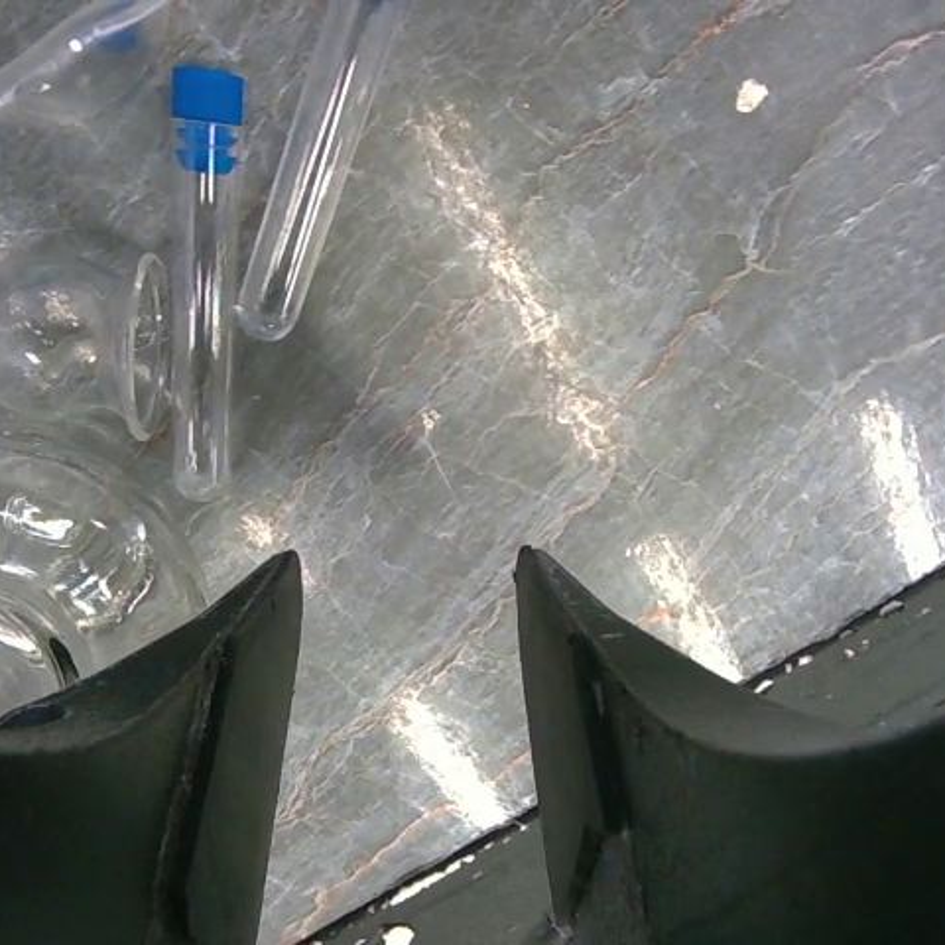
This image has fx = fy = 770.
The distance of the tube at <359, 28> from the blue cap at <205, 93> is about 0.033 m.
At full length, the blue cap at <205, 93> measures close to 0.012 m.
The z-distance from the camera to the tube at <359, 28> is 0.146 m.
